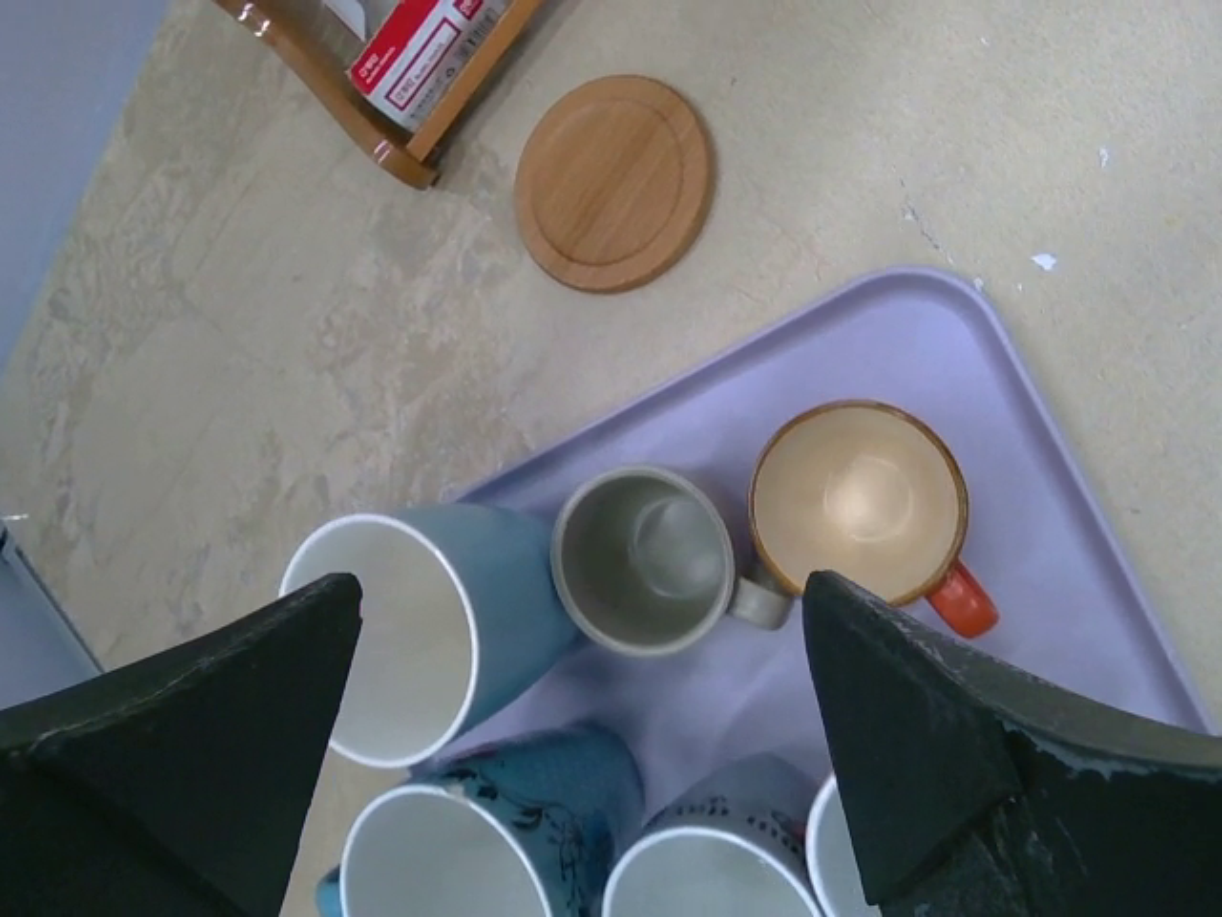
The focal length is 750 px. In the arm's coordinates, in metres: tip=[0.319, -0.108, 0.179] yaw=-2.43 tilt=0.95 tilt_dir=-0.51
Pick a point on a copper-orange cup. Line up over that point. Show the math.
Copper-orange cup: pixel (860, 491)
Going straight down, the gripper lands at: (731, 552)
Error right in the picture: about 0.034 m
Error up in the picture: about 0.020 m
Picture right, in the arm's axes = (cos(yaw), sin(yaw)) = (cos(-2.43), sin(-2.43)) = (-0.757, -0.653)
Picture up, in the arm's axes = (-sin(yaw), cos(yaw)) = (0.653, -0.757)
Move = error right * picture right + error up * picture up = 0.034 * (-0.757, -0.653) + 0.020 * (0.653, -0.757) = (-0.013, -0.037) m
New position = tip + move = (0.319, -0.108) + (-0.013, -0.037) = (0.306, -0.145) m
Length of the move = sqrt((-0.013)^2 + (-0.037)^2) = 0.039 m
Lined up before the move (within 0.02 m)? 0.039 >= 0.02, so no
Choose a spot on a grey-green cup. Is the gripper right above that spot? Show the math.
Grey-green cup: pixel (646, 558)
Going straight down, the gripper lands at: (731, 552)
Error right in the picture: about -0.050 m
Error up in the picture: about -0.007 m
Picture right, in the arm's axes = (cos(yaw), sin(yaw)) = (cos(-2.43), sin(-2.43)) = (-0.757, -0.653)
Picture up, in the arm's axes = (-sin(yaw), cos(yaw)) = (0.653, -0.757)
Move = error right * picture right + error up * picture up = -0.050 * (-0.757, -0.653) + (-0.007) * (0.653, -0.757) = (0.033, 0.038) m
New position = tip + move = (0.319, -0.108) + (0.033, 0.038) = (0.352, -0.070) m
Length of the move = sqrt(0.033^2 + 0.038^2) = 0.050 m
Lined up (within 0.02 m)? 0.050 >= 0.02, so no
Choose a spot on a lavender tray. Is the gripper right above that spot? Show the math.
Lavender tray: pixel (909, 339)
Going straight down, the gripper lands at: (731, 552)
Error right in the picture: about 0.051 m
Error up in the picture: about 0.075 m
Picture right, in the arm's axes = (cos(yaw), sin(yaw)) = (cos(-2.43), sin(-2.43)) = (-0.757, -0.653)
Picture up, in the arm's axes = (-sin(yaw), cos(yaw)) = (0.653, -0.757)
Move = error right * picture right + error up * picture up = 0.051 * (-0.757, -0.653) + 0.075 * (0.653, -0.757) = (0.010, -0.090) m
New position = tip + move = (0.319, -0.108) + (0.010, -0.090) = (0.329, -0.198) m
Length of the move = sqrt(0.010^2 + (-0.090)^2) = 0.091 m
Lined up (within 0.02 m)? 0.091 >= 0.02, so no
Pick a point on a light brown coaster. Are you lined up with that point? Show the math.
Light brown coaster: pixel (613, 191)
Going straight down, the gripper lands at: (731, 552)
Error right in the picture: about -0.062 m
Error up in the picture: about 0.145 m
Picture right, in the arm's axes = (cos(yaw), sin(yaw)) = (cos(-2.43), sin(-2.43)) = (-0.757, -0.653)
Picture up, in the arm's axes = (-sin(yaw), cos(yaw)) = (0.653, -0.757)
Move = error right * picture right + error up * picture up = -0.062 * (-0.757, -0.653) + 0.145 * (0.653, -0.757) = (0.142, -0.069) m
New position = tip + move = (0.319, -0.108) + (0.142, -0.069) = (0.461, -0.177) m
Length of the move = sqrt(0.142^2 + (-0.069)^2) = 0.158 m
Lined up (within 0.02 m)? 0.158 >= 0.02, so no
